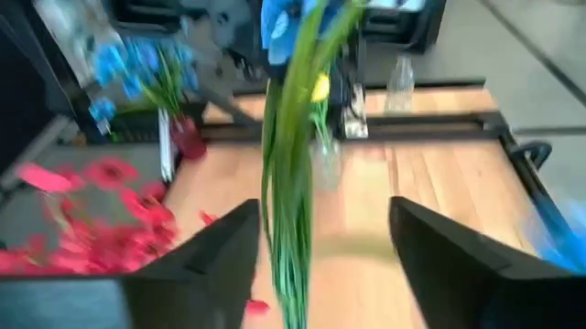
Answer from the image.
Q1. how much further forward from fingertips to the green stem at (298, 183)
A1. Still 25 millimeters.

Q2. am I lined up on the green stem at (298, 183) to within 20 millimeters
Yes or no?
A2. Yes.

